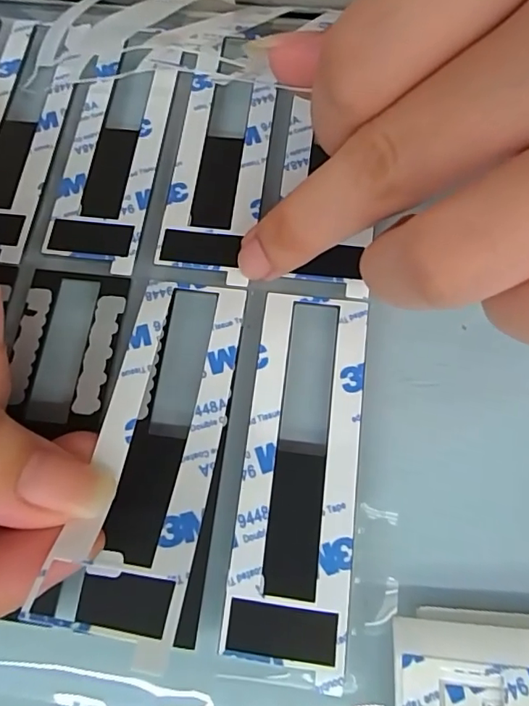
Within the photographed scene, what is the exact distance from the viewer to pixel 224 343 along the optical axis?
13.5 centimetres

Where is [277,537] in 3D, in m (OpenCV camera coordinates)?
(0.003, 0.043, 0.121)

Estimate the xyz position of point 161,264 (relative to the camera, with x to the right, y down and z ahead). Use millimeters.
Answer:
(-29, -25, 145)

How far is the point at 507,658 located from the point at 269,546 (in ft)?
0.176

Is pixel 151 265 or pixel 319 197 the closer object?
pixel 319 197

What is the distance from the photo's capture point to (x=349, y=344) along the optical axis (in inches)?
5.33

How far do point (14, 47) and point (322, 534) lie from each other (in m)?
0.181

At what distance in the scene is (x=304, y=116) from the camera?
6.24 inches

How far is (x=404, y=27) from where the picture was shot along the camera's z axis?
0.083 metres

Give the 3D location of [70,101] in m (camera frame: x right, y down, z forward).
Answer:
(-0.062, -0.080, 0.164)

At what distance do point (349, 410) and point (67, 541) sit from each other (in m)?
0.070

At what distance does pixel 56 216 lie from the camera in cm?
15.1

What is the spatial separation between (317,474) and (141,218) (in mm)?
87

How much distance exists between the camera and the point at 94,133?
16.0 cm

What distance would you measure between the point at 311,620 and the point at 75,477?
0.060 m

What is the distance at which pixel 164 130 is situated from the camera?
16.0cm

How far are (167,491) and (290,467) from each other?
1.21 inches

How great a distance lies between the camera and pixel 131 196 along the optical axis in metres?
0.152

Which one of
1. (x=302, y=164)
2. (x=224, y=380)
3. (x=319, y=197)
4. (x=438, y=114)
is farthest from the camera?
(x=302, y=164)

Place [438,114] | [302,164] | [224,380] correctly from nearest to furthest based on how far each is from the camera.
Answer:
[438,114] → [224,380] → [302,164]

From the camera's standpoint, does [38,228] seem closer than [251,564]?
No

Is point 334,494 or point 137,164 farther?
point 137,164

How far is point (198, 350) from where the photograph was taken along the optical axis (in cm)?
14.7
